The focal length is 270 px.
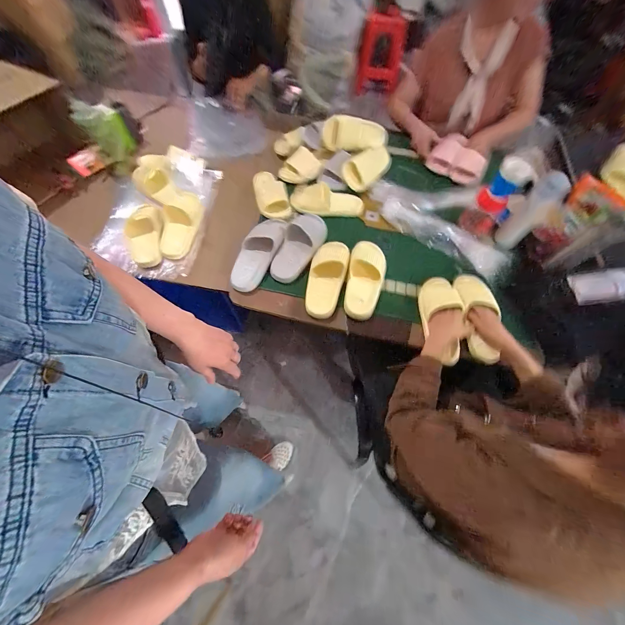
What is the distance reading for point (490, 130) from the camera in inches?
41.31

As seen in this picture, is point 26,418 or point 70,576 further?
point 70,576

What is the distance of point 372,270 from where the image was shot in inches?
30.26

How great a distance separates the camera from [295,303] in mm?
766

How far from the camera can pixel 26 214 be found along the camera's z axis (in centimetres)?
21.5

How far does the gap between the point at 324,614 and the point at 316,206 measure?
146.3 cm

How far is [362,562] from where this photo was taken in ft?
3.498

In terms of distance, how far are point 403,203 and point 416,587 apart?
4.606 ft

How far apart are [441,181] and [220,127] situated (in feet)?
3.351

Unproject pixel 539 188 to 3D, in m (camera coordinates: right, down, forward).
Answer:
(0.589, -0.322, 0.694)

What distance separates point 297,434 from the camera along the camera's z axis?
123.9 centimetres

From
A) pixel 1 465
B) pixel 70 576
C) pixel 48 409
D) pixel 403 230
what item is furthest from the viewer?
pixel 403 230

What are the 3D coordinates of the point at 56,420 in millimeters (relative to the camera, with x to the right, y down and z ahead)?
(-183, 77, 191)

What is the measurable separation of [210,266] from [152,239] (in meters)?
0.208

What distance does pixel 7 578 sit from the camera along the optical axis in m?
0.150

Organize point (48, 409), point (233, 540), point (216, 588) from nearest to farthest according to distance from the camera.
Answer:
1. point (48, 409)
2. point (233, 540)
3. point (216, 588)

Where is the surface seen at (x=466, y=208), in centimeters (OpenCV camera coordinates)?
(50.5, -34.0, 87.6)

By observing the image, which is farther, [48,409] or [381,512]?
[381,512]

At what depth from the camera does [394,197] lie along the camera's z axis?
0.899 m

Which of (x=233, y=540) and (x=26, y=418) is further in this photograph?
(x=233, y=540)

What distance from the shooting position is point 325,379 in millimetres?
1325

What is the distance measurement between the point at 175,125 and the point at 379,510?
6.922ft

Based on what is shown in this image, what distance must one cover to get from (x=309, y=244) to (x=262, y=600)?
1295 millimetres
